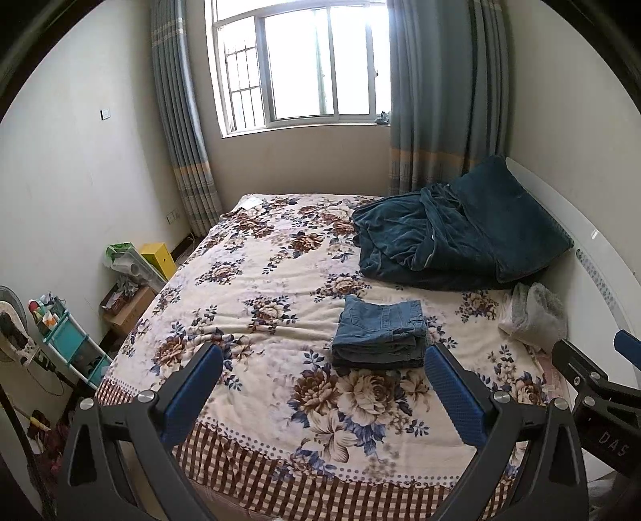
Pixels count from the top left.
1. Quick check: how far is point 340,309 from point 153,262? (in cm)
162.8 cm
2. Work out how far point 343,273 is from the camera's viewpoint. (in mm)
1187 mm
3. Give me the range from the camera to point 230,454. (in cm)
56.5 cm
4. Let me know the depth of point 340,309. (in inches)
40.1 in
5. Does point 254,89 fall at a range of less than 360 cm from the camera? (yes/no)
yes
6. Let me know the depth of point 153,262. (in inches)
65.6 in
